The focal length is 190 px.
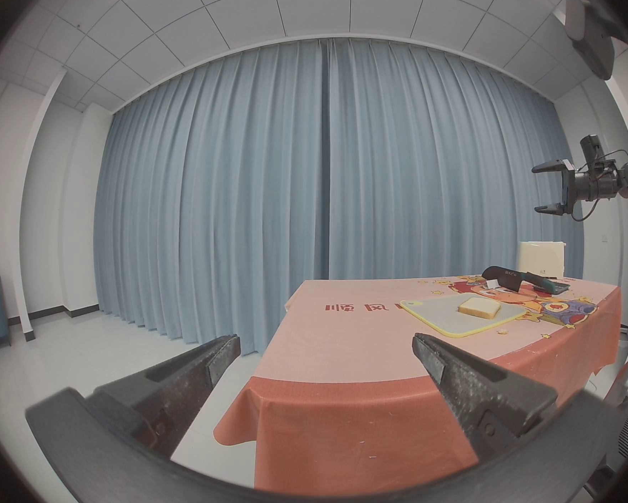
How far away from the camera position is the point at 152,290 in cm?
140.3

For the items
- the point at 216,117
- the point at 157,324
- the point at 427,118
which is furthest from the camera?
the point at 157,324

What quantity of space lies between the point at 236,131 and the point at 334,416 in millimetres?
1705

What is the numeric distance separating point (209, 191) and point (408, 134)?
5.136ft

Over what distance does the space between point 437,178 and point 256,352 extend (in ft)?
6.247

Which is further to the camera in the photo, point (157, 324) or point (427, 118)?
point (157, 324)

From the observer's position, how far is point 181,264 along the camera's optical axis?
1356mm

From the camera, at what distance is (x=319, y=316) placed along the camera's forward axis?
371mm

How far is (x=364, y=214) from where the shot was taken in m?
1.174

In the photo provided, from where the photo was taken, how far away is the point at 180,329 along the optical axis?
1.421m

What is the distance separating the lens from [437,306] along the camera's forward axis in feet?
1.213

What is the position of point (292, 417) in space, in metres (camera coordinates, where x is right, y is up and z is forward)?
(-0.022, -0.164, 0.146)

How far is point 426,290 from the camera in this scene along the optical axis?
0.517m

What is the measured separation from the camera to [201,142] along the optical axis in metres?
1.290

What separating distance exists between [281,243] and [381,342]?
1059 mm

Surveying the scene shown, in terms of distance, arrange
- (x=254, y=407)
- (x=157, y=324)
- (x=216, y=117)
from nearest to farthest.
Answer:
(x=254, y=407) → (x=216, y=117) → (x=157, y=324)

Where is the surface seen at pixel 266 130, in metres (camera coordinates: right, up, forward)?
(-0.359, 0.902, 1.213)

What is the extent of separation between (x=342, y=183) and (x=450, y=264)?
0.955 m

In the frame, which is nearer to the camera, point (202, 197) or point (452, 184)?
point (452, 184)

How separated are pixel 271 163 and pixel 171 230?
3.372ft

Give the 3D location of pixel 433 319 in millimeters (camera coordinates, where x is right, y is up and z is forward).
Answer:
(228, -132, 305)

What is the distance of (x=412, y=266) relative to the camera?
1.162 metres

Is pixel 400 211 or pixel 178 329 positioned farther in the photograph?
pixel 178 329
